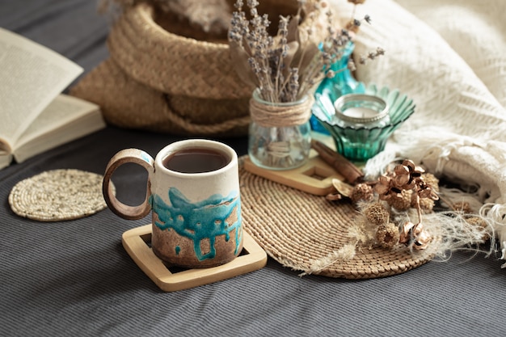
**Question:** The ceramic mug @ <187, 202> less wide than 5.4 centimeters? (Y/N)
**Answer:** N

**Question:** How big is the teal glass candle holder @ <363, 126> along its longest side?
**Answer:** 10.6 centimeters

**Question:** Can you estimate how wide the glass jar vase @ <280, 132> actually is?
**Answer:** 7.6 centimeters

